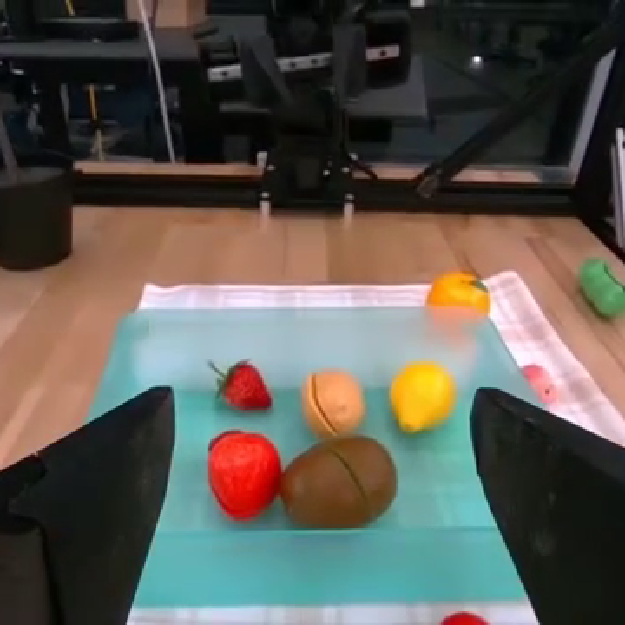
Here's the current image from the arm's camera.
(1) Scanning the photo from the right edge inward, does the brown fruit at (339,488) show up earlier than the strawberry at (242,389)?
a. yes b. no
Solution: a.
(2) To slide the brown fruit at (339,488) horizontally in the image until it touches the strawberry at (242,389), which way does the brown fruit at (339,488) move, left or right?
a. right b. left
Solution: b.
